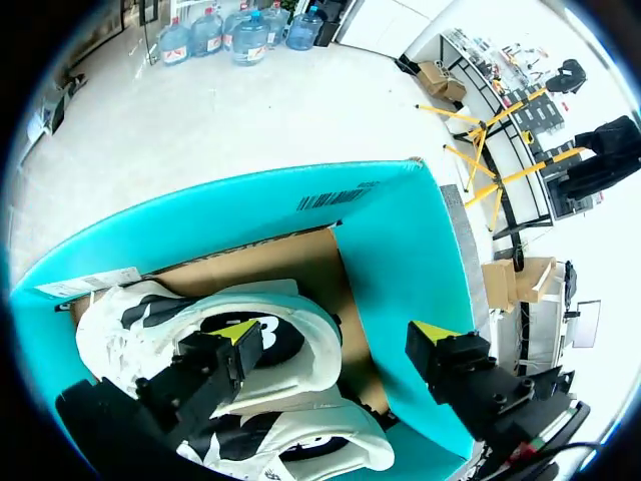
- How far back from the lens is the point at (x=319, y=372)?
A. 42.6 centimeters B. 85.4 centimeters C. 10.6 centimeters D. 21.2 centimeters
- C
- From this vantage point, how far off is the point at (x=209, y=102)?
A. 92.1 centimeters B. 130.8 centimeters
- A
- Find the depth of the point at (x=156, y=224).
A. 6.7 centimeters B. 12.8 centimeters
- A
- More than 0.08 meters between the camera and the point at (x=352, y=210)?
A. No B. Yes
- B
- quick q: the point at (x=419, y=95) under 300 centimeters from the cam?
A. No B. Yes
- B
